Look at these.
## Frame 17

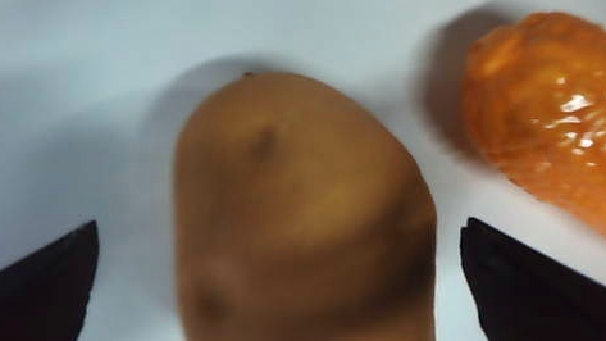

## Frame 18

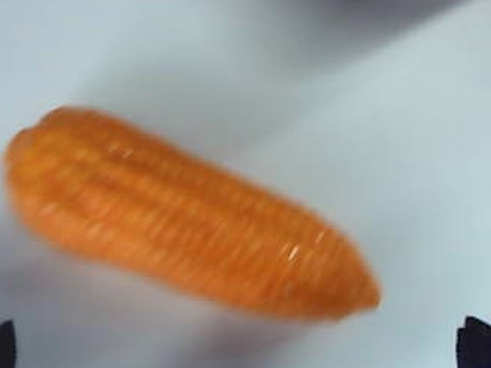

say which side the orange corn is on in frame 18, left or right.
Left.

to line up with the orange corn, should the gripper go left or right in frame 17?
Right.

